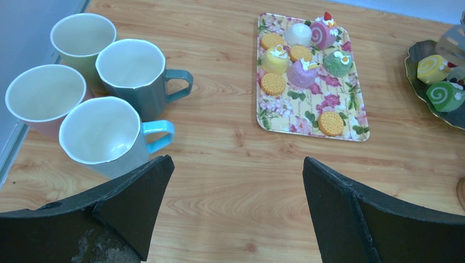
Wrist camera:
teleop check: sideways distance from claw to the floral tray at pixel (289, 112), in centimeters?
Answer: That's 9.8 centimeters right.
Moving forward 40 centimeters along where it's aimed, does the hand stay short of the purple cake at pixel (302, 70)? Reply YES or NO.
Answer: NO
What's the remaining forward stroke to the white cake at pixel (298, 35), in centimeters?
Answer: Looks like 39.2 centimeters.
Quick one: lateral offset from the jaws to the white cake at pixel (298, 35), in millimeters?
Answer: 128 millimeters right, approximately.
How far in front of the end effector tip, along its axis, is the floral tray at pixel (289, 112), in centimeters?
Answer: That'd be 22.7 centimeters.
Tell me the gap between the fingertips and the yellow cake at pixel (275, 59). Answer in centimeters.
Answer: Approximately 34.9 centimeters.
